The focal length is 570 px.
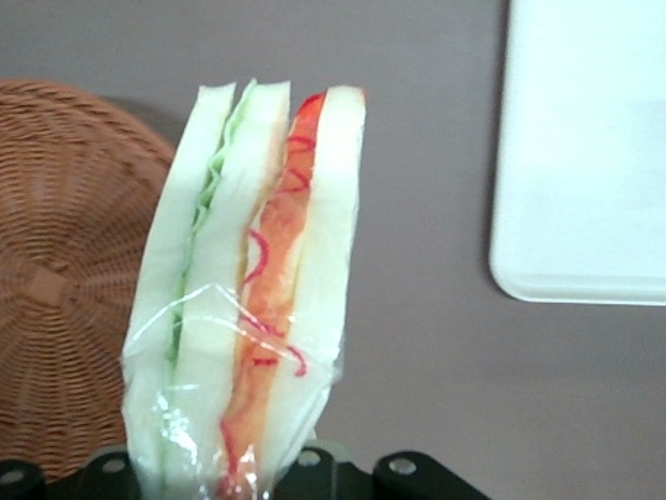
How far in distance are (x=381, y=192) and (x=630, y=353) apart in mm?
228

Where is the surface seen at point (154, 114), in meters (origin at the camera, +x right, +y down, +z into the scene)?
(-0.131, -0.099, 0.405)

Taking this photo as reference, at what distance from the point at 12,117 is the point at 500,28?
344mm

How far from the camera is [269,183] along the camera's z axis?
0.439 ft

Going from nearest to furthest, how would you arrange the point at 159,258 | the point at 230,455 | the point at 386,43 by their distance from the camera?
the point at 230,455 < the point at 159,258 < the point at 386,43

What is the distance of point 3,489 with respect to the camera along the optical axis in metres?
0.096

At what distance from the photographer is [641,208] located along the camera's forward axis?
42.2 centimetres

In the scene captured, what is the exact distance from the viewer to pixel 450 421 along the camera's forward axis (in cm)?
45.6

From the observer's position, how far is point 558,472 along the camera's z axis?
1.530 feet

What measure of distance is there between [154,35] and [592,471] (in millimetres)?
475

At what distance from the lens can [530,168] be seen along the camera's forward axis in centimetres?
41.6

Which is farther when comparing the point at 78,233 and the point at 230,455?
the point at 78,233

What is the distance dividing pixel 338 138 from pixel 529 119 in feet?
1.013

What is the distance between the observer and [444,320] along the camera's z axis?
1.442 feet

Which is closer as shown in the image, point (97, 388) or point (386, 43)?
point (386, 43)

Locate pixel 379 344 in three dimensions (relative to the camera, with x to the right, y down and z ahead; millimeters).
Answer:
(35, 72, 443)

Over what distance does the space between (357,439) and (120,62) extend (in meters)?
0.340

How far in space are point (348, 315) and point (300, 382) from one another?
1.076 ft

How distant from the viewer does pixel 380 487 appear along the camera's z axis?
10.3 centimetres

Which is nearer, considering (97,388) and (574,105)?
(574,105)

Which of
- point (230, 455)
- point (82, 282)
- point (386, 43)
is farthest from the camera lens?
point (82, 282)

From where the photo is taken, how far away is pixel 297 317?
117mm

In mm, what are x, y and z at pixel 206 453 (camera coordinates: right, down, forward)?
(-23, 37, 104)
